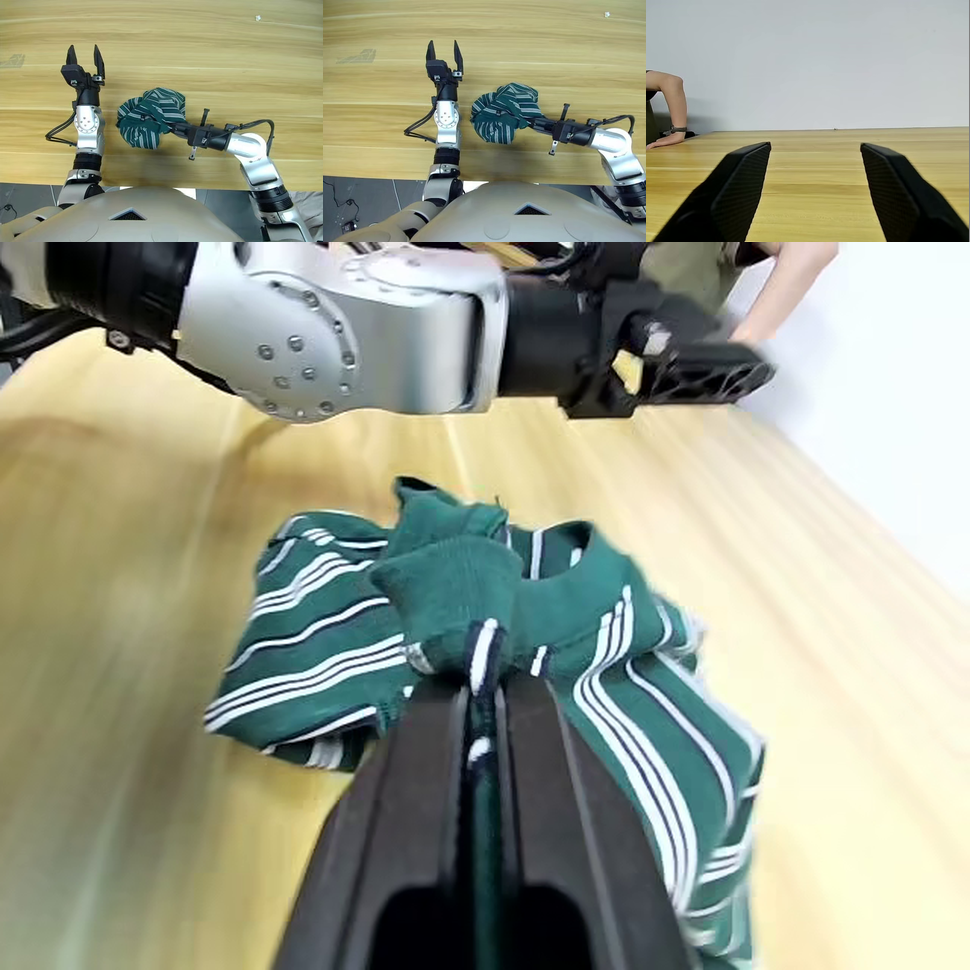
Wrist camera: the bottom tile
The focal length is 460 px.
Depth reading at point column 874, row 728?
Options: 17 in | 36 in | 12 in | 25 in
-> 12 in
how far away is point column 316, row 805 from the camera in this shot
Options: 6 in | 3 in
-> 6 in
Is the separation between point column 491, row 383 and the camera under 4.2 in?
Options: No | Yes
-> No
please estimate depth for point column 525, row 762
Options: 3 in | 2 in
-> 3 in
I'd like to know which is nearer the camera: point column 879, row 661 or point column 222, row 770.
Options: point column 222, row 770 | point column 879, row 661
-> point column 222, row 770
